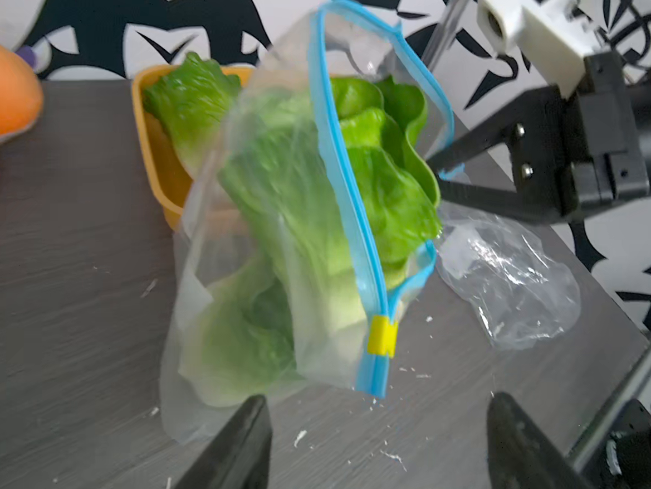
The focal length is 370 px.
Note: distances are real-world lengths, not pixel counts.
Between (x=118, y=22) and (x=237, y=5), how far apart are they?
0.553ft

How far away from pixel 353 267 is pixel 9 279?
395mm

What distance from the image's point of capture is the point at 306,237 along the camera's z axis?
0.16m

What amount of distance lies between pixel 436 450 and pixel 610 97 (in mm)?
384

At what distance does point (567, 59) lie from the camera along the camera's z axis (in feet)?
0.57

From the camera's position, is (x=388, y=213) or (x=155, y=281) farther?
(x=155, y=281)

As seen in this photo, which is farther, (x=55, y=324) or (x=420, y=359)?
(x=420, y=359)

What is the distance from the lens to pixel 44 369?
0.37m

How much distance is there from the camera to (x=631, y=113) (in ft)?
0.45

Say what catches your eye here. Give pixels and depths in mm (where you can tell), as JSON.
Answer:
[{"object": "zipper bag", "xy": [233, 288]}, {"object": "yellow slider", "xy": [383, 337], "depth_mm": 138}]

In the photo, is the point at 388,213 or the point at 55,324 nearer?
the point at 388,213

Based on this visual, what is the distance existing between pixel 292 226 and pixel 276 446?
0.29 meters

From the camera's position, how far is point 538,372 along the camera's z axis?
1.639 feet

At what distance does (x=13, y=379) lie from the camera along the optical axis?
361 mm

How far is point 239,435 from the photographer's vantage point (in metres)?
0.09

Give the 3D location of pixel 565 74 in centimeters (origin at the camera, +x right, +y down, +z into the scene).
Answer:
(13.0, -8.6, 17.9)

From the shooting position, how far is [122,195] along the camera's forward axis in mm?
474

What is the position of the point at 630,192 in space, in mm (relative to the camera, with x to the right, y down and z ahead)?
(128, -20, 139)
